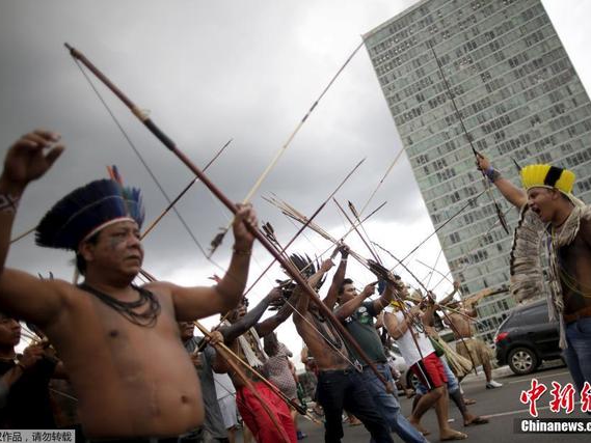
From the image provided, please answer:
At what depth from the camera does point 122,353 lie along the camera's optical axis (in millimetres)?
1880

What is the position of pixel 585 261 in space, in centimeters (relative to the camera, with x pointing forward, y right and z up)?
(303, 198, -28)

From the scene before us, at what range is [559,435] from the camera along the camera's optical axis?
14.8ft

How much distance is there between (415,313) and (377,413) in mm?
2845

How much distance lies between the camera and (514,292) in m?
3.65

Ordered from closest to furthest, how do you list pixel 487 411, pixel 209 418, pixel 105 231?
pixel 105 231, pixel 209 418, pixel 487 411

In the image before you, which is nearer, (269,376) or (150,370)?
(150,370)

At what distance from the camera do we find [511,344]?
34.2 feet

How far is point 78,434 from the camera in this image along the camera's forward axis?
3.94 meters

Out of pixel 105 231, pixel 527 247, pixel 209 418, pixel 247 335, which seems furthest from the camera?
pixel 247 335

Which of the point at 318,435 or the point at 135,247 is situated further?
the point at 318,435

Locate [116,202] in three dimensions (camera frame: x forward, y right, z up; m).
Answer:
(2.22, -0.86, 0.09)

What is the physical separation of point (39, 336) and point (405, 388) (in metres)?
9.03

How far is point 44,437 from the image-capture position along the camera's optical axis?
10.9 feet

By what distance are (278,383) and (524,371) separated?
291 inches

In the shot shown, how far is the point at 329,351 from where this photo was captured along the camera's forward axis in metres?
4.55

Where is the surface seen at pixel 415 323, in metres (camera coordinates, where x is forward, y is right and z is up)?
(6.95, 1.86, -1.57)

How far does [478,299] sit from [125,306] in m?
12.5

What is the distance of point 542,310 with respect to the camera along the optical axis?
10160 millimetres

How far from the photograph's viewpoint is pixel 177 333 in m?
2.22

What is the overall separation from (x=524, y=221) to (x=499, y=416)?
12.8ft

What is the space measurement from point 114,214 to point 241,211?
0.62 m

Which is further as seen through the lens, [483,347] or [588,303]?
[483,347]
